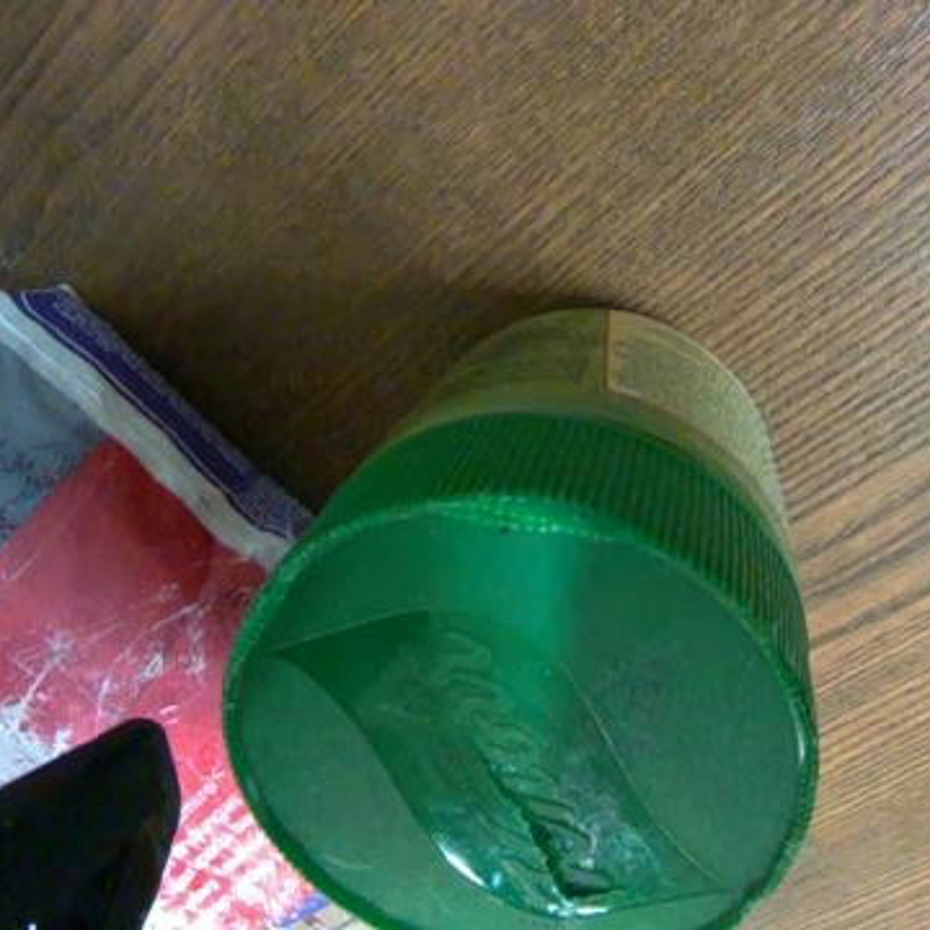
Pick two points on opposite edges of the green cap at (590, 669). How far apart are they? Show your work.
Physical span ≈ 5.9 cm
Opposite edges: (231, 669), (804, 669)
Apparent span = 804 − 231 = 573 px
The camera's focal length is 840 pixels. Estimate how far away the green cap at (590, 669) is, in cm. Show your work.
Depth = focal length × physical span ÷ apparent span = 840 × 5.9 ÷ 573 = 8.6 cm
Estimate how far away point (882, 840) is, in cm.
19.4
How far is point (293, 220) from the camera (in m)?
0.156
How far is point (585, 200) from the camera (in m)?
0.148
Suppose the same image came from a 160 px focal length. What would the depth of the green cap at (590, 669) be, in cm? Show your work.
Depth = focal length × physical span ÷ apparent span = 160 × 5.9 ÷ 573 = 1.6 cm
